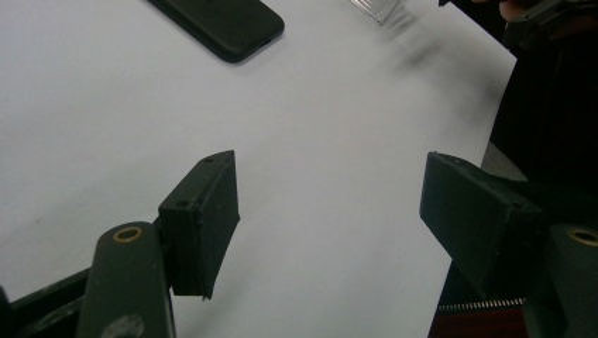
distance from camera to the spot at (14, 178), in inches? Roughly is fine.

The spot at (14, 178) sits about 5 in away.

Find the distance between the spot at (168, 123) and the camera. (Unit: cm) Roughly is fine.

Approximately 18 cm.

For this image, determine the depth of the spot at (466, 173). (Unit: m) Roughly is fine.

Around 0.09 m.

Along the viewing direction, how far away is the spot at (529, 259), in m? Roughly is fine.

0.07 m from the camera.

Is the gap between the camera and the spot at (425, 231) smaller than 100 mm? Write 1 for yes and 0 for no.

0

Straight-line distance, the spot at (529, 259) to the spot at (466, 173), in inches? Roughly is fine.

It's about 1 in.

